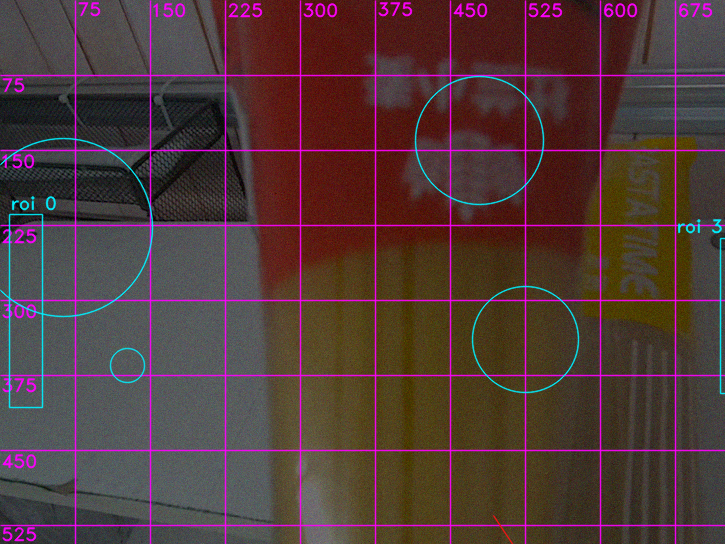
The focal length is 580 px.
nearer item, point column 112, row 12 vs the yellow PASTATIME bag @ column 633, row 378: yellow PASTATIME bag @ column 633, row 378
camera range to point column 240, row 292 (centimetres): 34
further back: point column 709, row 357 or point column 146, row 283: point column 146, row 283
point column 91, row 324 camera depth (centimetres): 35
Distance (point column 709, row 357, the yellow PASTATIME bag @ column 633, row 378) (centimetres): 6
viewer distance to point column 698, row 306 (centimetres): 26
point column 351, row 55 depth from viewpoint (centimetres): 5
